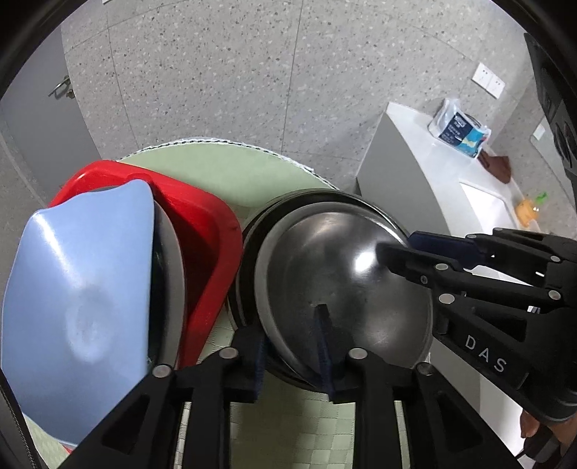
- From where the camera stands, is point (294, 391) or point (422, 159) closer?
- point (294, 391)
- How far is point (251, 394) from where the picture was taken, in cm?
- 6.5 cm
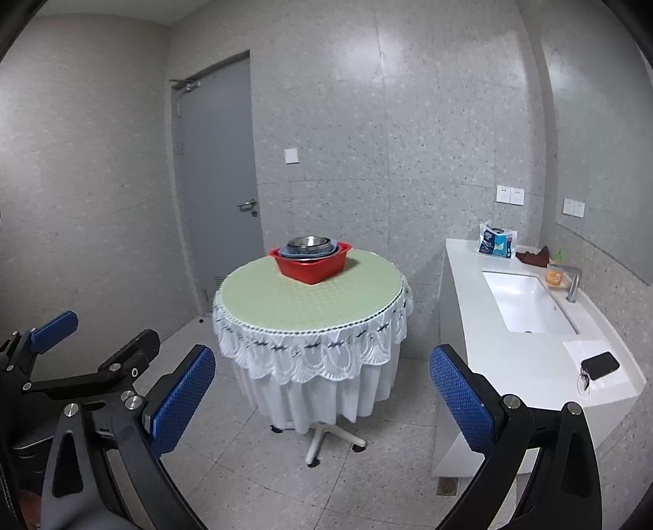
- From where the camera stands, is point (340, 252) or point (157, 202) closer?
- point (340, 252)
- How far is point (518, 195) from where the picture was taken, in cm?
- 106.7 cm
